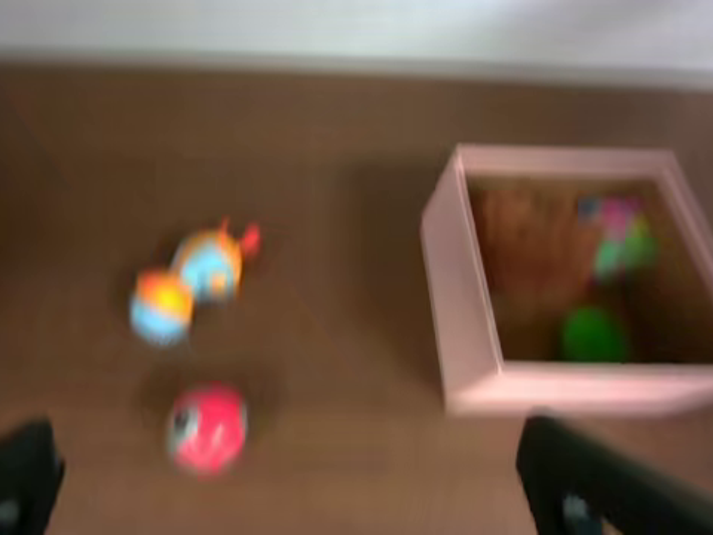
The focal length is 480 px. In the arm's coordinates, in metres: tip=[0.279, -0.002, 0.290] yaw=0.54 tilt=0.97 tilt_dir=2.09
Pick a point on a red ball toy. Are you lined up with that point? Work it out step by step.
Red ball toy: pixel (208, 416)
Going straight down, the gripper lands at: (276, 511)
Offset right in the image ~ -0.049 m
Offset up in the image ~ 0.058 m
Image right, in the arm's axes = (cos(yaw), sin(yaw)) = (cos(0.54), sin(0.54)) = (0.858, 0.514)
Image up, in the arm's axes = (-sin(yaw), cos(yaw)) = (-0.514, 0.858)
Move = offset right * image right + offset up * image up = -0.049 * (0.858, 0.514) + 0.058 * (-0.514, 0.858) = (-0.072, 0.025) m
Target = tip + move = (0.279, -0.002) + (-0.072, 0.025) = (0.207, 0.023) m
Length of the move = sqrt((-0.072)**2 + 0.025**2) = 0.076 m
Lined up (within 0.02 m)? 0.076 >= 0.02, so no
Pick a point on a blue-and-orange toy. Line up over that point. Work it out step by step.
Blue-and-orange toy: pixel (201, 277)
Going straight down, the gripper lands at: (276, 511)
Offset right in the image ~ -0.068 m
Offset up in the image ~ 0.176 m
Image right, in the arm's axes = (cos(yaw), sin(yaw)) = (cos(0.54), sin(0.54)) = (0.858, 0.514)
Image up, in the arm's axes = (-sin(yaw), cos(yaw)) = (-0.514, 0.858)
Move = offset right * image right + offset up * image up = -0.068 * (0.858, 0.514) + 0.176 * (-0.514, 0.858) = (-0.149, 0.116) m
Target = tip + move = (0.279, -0.002) + (-0.149, 0.116) = (0.130, 0.114) m
Length of the move = sqrt((-0.149)**2 + 0.116**2) = 0.189 m
Lined up already (within 0.02 m)? 0.189 >= 0.02, so no
